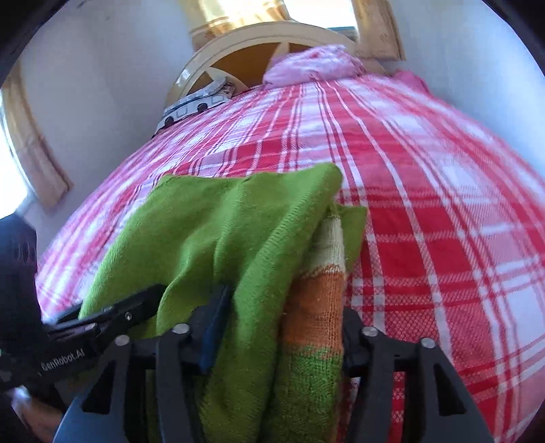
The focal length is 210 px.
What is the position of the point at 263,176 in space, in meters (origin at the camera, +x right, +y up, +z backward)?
(-0.009, 0.050, -0.176)

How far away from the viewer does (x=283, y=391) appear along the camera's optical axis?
0.070 metres

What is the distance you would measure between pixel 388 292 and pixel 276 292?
69 millimetres

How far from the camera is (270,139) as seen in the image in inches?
12.64

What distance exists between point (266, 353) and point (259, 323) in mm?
14

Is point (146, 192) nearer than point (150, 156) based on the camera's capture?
Yes

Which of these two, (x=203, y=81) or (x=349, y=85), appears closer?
(x=349, y=85)

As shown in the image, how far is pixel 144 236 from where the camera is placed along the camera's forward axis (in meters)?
0.148

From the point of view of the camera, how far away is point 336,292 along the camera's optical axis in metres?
0.090

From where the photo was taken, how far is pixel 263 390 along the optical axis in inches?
2.85

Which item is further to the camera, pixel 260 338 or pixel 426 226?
pixel 426 226

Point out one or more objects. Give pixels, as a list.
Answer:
- sweater (221, 232)

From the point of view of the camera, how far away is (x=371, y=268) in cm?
12.4

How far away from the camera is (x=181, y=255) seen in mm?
143

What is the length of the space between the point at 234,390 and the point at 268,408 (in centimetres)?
1.8

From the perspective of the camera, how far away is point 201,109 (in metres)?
1.116

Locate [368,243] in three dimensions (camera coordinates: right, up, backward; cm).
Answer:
(6.7, -0.7, -13.7)

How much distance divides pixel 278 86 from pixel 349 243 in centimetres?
111.1
